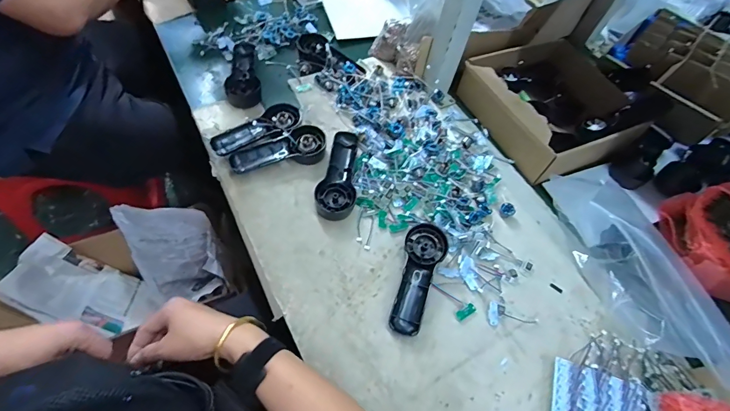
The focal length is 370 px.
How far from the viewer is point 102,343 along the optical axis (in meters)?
0.439

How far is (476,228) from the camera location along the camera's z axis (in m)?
0.551

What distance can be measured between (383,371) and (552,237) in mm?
333

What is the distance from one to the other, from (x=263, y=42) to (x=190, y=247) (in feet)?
1.678

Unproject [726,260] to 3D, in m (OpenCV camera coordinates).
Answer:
(0.495, 0.075, 0.508)

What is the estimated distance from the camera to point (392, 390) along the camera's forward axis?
1.432 feet

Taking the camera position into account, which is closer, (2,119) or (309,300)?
(309,300)

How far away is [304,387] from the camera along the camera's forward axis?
1.242 feet

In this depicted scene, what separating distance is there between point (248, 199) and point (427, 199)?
0.892 ft

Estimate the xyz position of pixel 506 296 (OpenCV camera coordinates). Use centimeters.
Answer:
(19.5, 12.6, 51.3)

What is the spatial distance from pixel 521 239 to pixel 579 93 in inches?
14.10

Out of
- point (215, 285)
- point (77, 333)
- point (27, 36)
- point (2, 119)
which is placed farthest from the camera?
point (215, 285)

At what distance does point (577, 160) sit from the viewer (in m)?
0.630

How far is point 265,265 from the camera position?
0.507m

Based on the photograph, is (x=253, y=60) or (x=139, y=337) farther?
(x=253, y=60)

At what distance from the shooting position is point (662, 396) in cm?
44.0

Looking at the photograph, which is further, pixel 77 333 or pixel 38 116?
pixel 38 116

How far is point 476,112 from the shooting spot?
2.281 feet

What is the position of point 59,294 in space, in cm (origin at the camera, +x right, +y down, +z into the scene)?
(-68.7, 20.0, 83.7)

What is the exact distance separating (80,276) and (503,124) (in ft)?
3.298

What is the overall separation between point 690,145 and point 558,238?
1.238ft

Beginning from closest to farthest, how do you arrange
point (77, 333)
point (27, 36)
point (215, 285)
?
point (77, 333) < point (27, 36) < point (215, 285)

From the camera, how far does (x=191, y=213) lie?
87.0 cm
